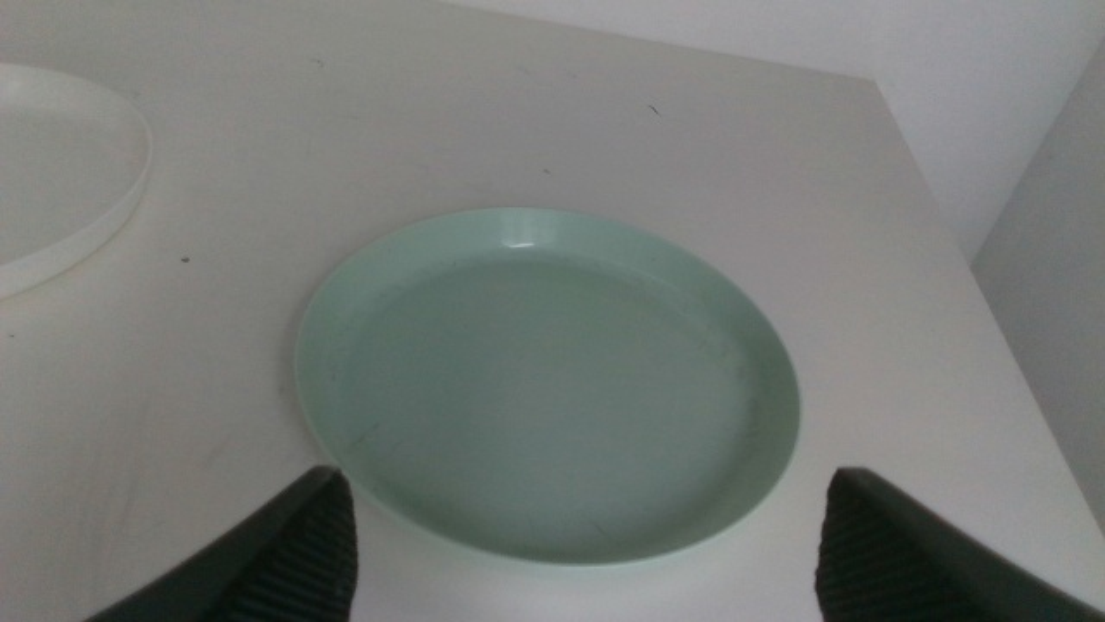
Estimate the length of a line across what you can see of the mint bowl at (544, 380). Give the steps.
Physical span ≈ 19.0 cm
Edge pixels: (298, 350), (800, 422)
Apparent span = √((800 - 298)² + (422 - 350)²) = 507 px
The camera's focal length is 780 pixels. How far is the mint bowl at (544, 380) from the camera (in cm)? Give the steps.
Depth = focal length × physical span / apparent span = 780 × 19.0 / 507 = 29.2 cm
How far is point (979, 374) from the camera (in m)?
0.36
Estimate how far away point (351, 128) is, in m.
0.43
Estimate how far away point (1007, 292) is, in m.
0.65
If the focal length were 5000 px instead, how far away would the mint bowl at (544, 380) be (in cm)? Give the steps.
Depth = focal length × physical span / apparent span = 5000 × 19.0 / 507 = 187.4 cm
